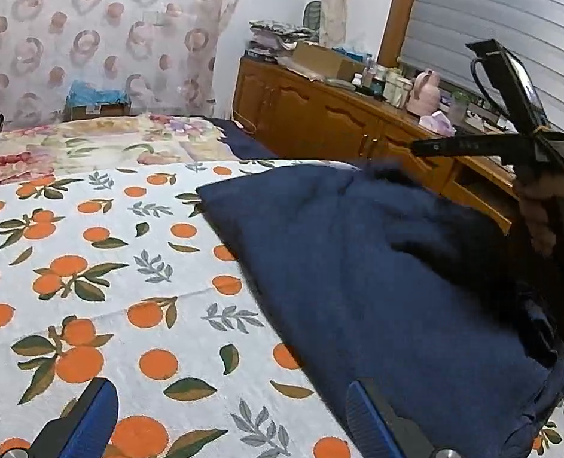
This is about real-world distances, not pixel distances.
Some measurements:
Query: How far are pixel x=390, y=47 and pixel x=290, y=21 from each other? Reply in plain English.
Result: Around 0.74m.
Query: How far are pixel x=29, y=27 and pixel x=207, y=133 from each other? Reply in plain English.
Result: Around 1.15m.
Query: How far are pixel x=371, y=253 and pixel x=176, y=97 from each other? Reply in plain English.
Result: Around 2.00m.
